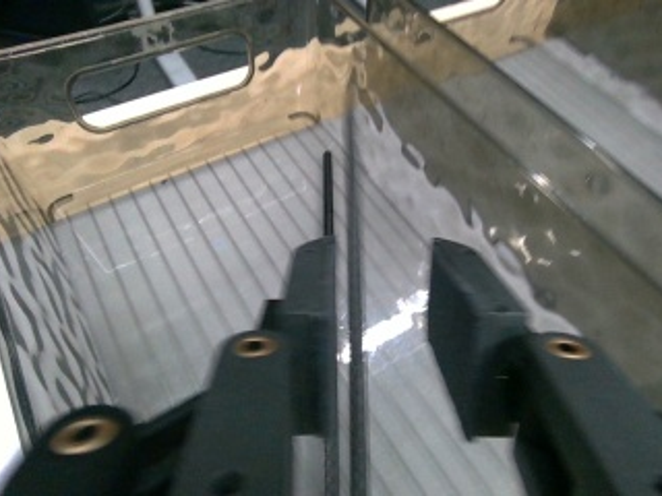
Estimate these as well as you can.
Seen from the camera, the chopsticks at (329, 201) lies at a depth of 0.23 m.
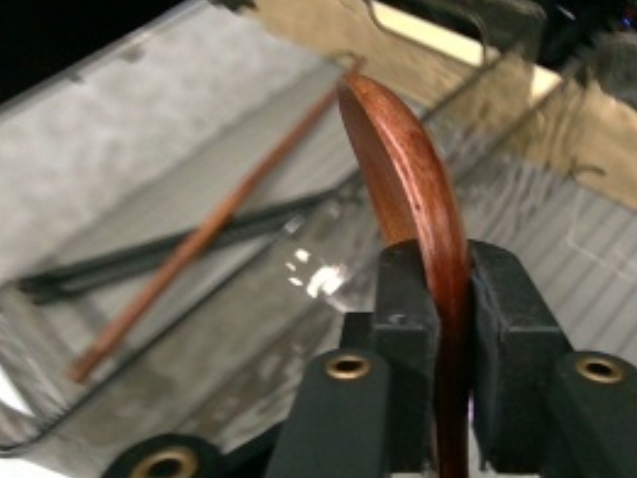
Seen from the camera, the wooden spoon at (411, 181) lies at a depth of 0.09 m.
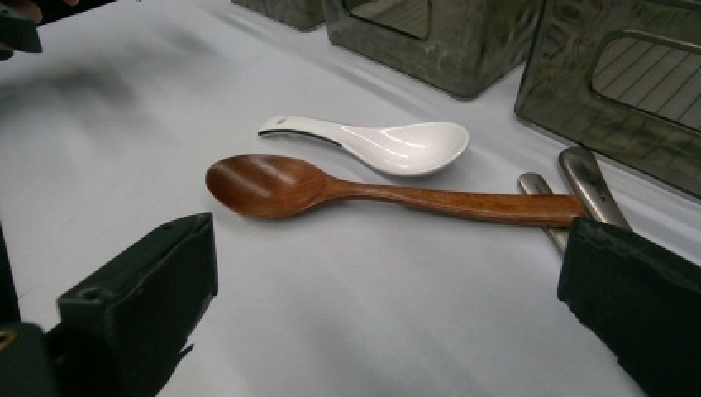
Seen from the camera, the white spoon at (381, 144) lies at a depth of 0.20 m.
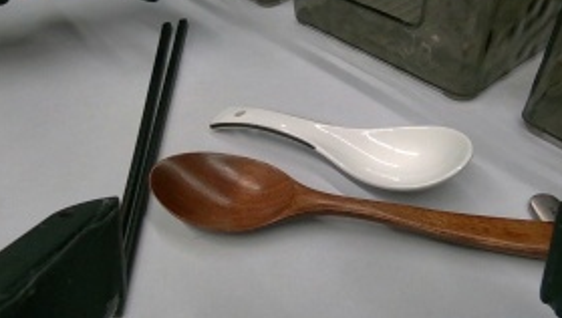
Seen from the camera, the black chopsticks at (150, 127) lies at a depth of 0.25 m.
